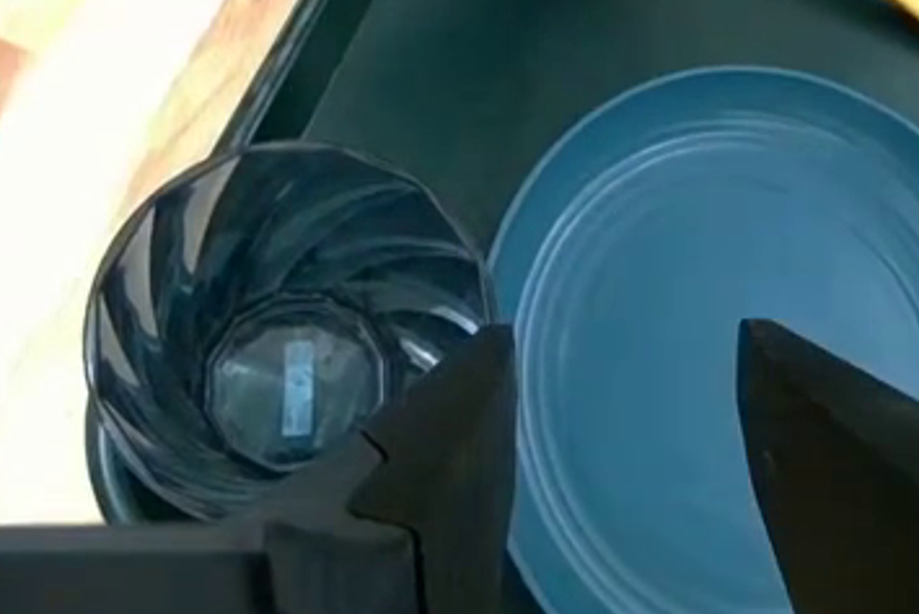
Operator: how far left or right do the fingers have to go to be in line with the dark translucent cup @ (291,286)
Robot: 0.096 m left
Operator: What's the along-axis gap between the gripper tips and the dark translucent cup @ (291,286)?
Robot: 0.156 m
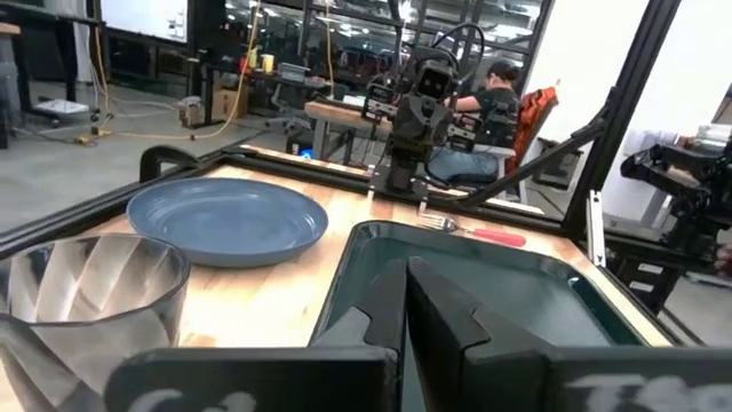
Operator: how far left or right do the fingers have to go to be in line with the dark translucent cup @ (93,287)
Robot: 0.181 m left
Operator: What's the along-axis gap between the gripper tips and the dark translucent cup @ (93,287)?
Robot: 0.099 m
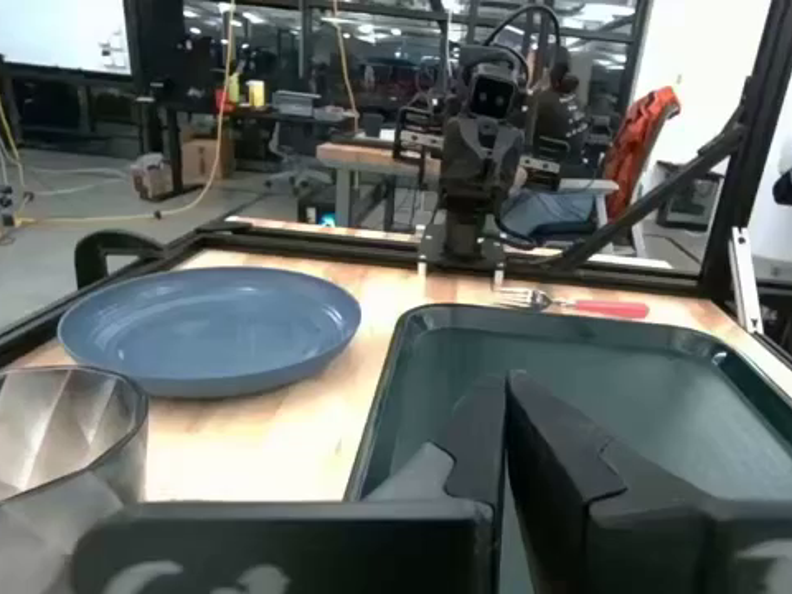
Operator: how far left or right do the fingers have to go to be in line with the dark translucent cup @ (30,431)
Robot: 0.189 m left
Operator: What's the along-axis gap between the gripper tips and the dark translucent cup @ (30,431)?
Robot: 0.095 m
